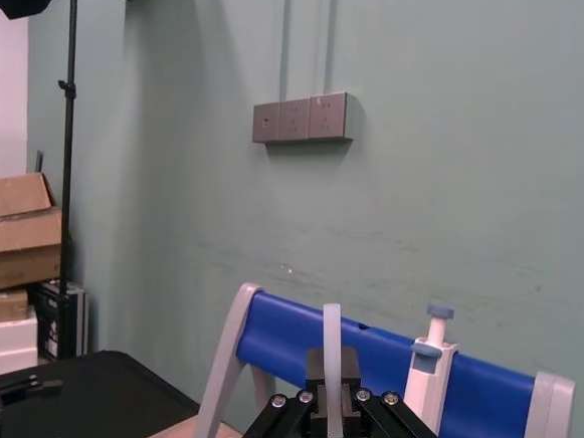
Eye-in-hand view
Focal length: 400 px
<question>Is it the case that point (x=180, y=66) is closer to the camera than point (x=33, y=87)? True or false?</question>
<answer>True</answer>
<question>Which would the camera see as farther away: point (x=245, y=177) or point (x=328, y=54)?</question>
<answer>Point (x=245, y=177)</answer>
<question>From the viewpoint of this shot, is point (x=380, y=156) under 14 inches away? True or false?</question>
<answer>False</answer>
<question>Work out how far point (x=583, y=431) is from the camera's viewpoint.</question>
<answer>Approx. 20.5 inches</answer>
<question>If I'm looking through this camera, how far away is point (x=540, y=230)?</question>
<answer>Approx. 22.1 inches</answer>
